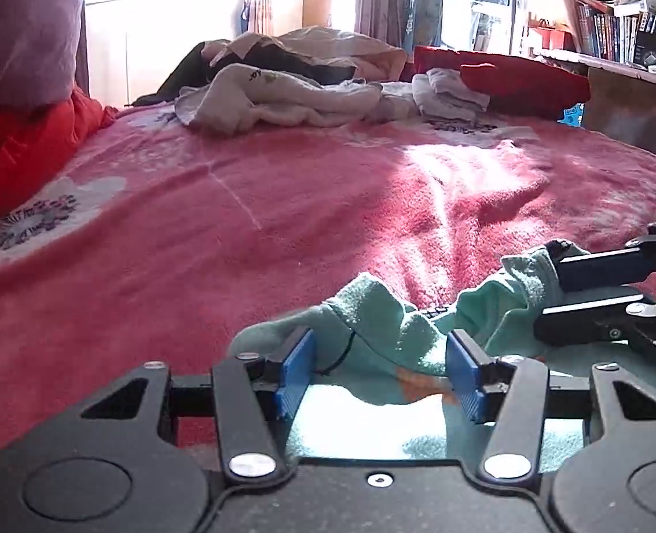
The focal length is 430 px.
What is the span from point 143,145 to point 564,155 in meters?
0.553

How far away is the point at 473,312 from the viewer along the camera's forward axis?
0.179 metres

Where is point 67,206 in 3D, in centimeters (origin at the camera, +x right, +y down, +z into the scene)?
(-26.1, -5.4, 36.9)

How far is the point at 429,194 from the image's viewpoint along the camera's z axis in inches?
13.33

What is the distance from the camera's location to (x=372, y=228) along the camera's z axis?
303mm

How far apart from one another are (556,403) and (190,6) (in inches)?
138.75

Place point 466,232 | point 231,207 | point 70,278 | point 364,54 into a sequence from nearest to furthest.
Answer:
point 70,278 → point 466,232 → point 231,207 → point 364,54

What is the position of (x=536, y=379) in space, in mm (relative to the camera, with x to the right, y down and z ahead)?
(46, 26, 86)

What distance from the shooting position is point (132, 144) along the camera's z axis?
542 mm

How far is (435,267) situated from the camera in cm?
25.6

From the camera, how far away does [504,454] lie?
6.1cm

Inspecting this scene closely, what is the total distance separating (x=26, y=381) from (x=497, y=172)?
427mm

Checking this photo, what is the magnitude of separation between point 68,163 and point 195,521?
576 mm

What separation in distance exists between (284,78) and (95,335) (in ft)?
1.579

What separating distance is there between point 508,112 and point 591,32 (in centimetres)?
111.1

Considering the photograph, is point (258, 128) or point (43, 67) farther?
point (258, 128)

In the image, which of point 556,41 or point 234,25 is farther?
point 234,25

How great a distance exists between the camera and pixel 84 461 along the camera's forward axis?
0.190 ft

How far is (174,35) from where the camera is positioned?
2803 mm

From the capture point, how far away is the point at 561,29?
140.2 centimetres

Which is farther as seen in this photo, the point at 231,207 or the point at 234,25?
the point at 234,25

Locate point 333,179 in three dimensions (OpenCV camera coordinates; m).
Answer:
(0.005, -0.078, 0.382)

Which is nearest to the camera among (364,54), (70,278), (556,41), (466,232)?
(70,278)
